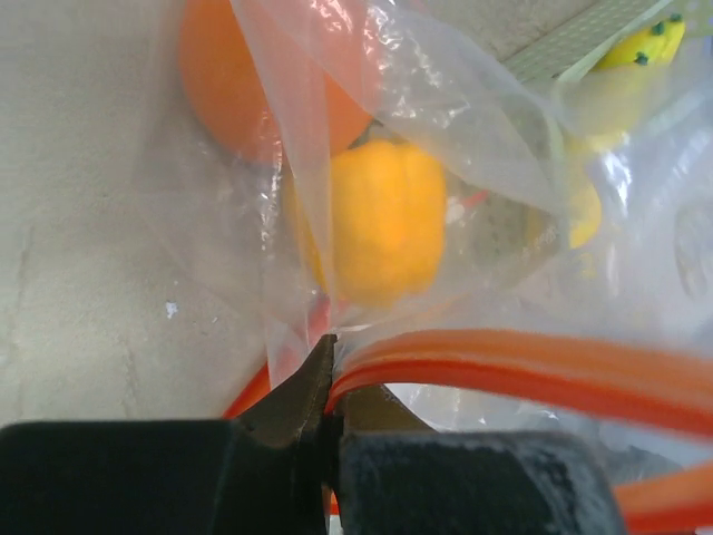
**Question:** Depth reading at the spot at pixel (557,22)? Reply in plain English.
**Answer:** In this image, the depth of the spot at pixel (557,22) is roughly 0.341 meters.

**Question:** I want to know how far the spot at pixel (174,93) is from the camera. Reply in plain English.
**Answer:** The depth at the spot at pixel (174,93) is 0.181 meters.

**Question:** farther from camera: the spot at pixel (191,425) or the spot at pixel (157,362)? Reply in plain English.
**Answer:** Comparing how far the spot at pixel (191,425) and the spot at pixel (157,362) are from the camera, the farther is the spot at pixel (157,362).

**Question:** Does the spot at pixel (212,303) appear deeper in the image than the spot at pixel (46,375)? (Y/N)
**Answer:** Y

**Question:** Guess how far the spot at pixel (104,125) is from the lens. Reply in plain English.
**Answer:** From the viewpoint of this photo, the spot at pixel (104,125) is 0.168 meters away.

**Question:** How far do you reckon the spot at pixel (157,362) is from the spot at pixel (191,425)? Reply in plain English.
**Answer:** The spot at pixel (191,425) lies at a distance from the spot at pixel (157,362) of about 0.193 meters.

